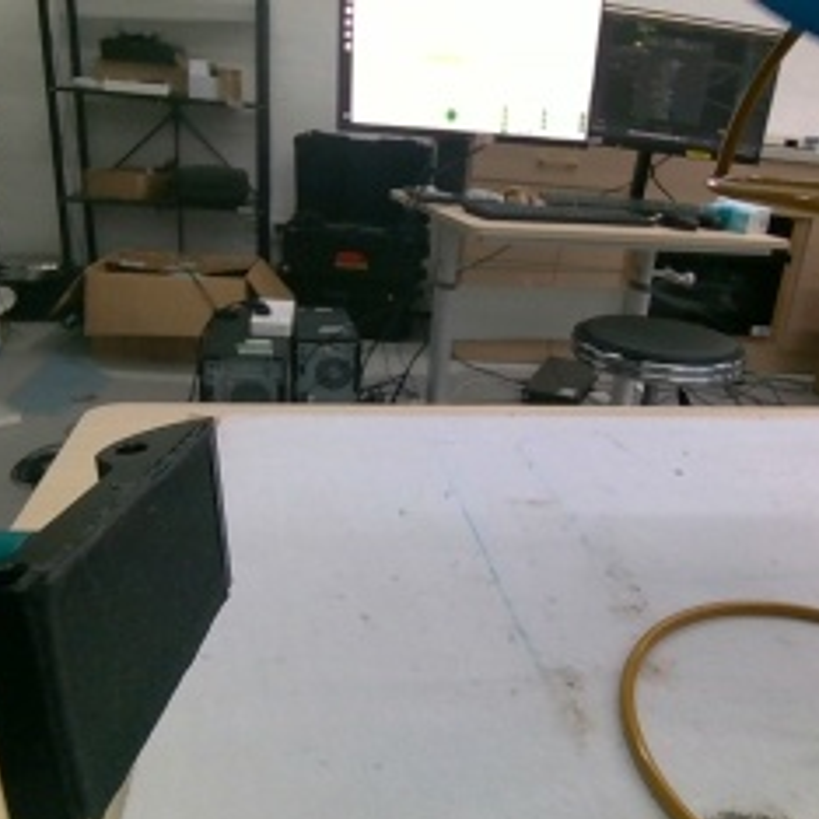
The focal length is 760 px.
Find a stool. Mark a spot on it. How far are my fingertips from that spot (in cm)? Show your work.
Where the fingertips would meet: at (538, 463), depth ≈ 11.2 cm
Stool: at (652, 351), depth ≈ 131.1 cm
Ahead = object depth − fingertip depth = 131.1 − 11.2 = 119.9 cm
Right of the fingertips ≈ 31.2 cm
Down from the fingertips ≈ -12.1 cm
Total distance = √(ahead² + right² + down²) = √(119.9² + 31.2² + (-12.1)²) = 124.5 cm
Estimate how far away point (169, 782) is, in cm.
21.8
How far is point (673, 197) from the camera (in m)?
2.73
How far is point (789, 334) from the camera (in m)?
3.01
